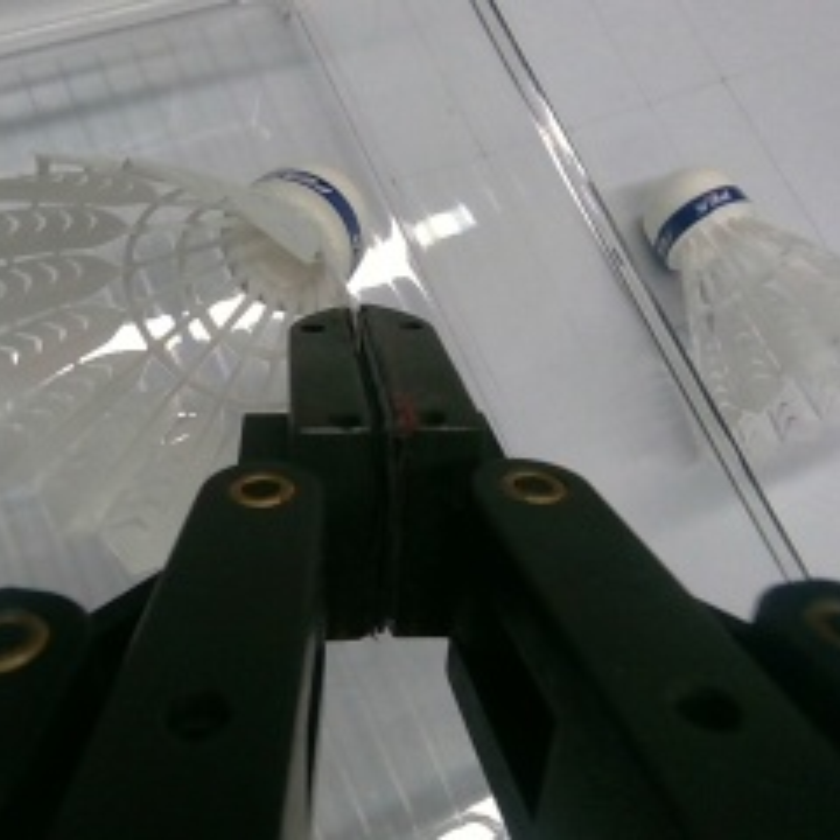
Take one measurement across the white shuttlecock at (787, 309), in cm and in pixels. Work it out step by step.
Actual size: about 5.3 cm
Opposite edges: (727, 423), (821, 247)
Size in pixels = sqrt((821 - 727)^2 + (423 - 247)^2) = 200 px
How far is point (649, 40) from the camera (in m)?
0.245
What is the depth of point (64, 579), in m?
0.176
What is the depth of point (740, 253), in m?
0.192
